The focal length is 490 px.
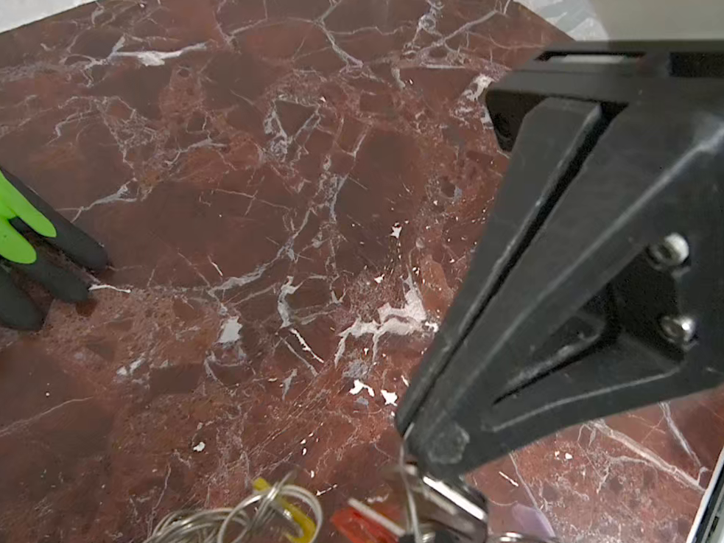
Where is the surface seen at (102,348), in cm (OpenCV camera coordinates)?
(-17.2, 5.0, 36.2)

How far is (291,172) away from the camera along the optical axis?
46.1 cm

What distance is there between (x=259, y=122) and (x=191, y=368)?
0.766 ft

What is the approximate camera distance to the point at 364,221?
0.440 meters

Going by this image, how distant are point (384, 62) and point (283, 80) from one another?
0.377 ft

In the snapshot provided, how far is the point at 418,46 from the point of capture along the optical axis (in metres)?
0.581

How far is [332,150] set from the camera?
1.575 feet

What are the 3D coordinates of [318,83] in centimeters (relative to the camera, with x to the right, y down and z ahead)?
(-4.1, -18.1, 52.8)

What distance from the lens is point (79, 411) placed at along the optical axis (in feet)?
1.116

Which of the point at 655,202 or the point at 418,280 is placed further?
the point at 418,280

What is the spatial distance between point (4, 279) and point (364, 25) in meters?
0.430

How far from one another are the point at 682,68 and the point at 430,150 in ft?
1.303

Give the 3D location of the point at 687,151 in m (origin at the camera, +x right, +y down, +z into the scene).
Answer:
(0.058, -0.020, 0.082)

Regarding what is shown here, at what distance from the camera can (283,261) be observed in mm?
411

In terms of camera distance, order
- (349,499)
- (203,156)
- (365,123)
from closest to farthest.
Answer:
(349,499)
(203,156)
(365,123)

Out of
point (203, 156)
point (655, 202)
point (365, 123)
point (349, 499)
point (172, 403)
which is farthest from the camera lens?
point (365, 123)

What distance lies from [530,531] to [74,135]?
1.530 feet

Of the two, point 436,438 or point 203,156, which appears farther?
point 203,156

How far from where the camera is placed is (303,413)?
0.348 meters

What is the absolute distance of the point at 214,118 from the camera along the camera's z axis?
485mm

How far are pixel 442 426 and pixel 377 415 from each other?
0.262 meters

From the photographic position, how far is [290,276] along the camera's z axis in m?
0.404

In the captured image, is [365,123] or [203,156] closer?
[203,156]
